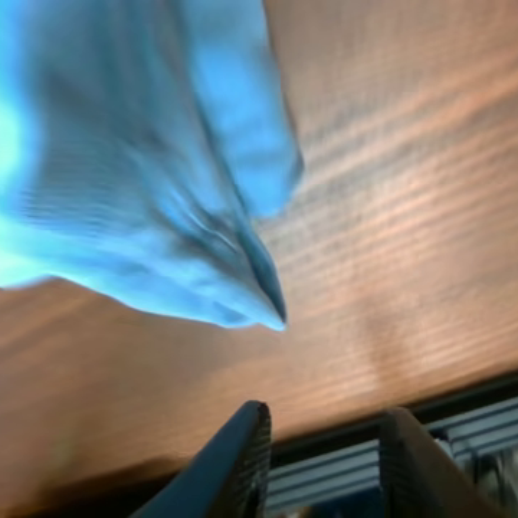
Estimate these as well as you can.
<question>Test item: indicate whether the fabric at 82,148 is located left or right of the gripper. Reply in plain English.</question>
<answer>From what I can see, left.</answer>
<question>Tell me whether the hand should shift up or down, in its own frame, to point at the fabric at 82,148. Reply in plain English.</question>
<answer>You'd move up.</answer>
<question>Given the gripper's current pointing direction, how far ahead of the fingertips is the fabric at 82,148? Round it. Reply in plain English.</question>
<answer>Roughly 4 cm.</answer>
